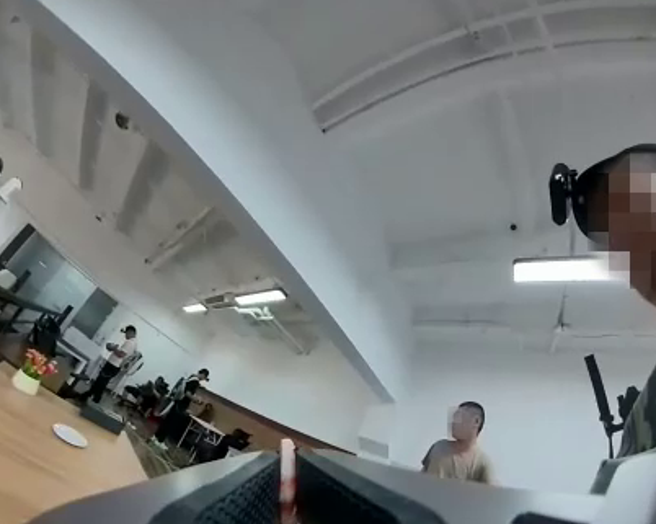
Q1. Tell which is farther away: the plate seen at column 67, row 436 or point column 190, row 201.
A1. point column 190, row 201

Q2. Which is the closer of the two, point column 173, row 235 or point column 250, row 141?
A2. point column 250, row 141

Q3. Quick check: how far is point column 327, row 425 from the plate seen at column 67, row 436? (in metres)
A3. 3.27

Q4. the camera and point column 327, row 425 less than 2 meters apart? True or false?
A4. False.

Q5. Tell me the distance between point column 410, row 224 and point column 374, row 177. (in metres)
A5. 0.61

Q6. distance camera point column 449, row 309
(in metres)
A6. 2.98

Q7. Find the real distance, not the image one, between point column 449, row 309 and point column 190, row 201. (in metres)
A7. 4.05

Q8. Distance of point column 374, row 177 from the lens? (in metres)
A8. 2.44

